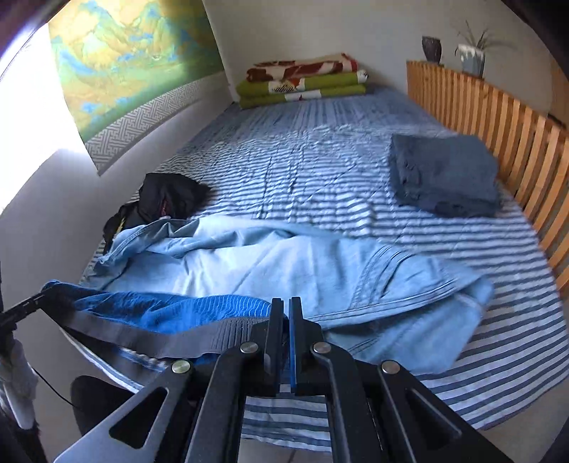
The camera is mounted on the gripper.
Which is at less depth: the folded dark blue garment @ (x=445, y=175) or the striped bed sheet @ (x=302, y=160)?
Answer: the folded dark blue garment
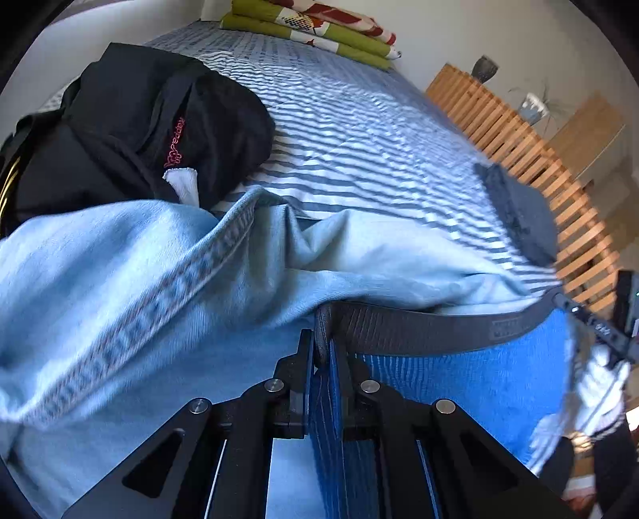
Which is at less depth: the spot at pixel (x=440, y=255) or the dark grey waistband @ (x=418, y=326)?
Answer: the dark grey waistband @ (x=418, y=326)
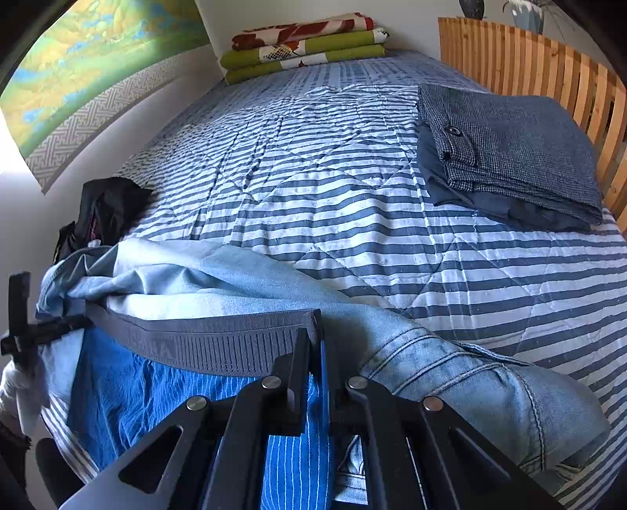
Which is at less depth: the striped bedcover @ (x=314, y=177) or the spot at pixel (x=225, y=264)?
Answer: the spot at pixel (x=225, y=264)
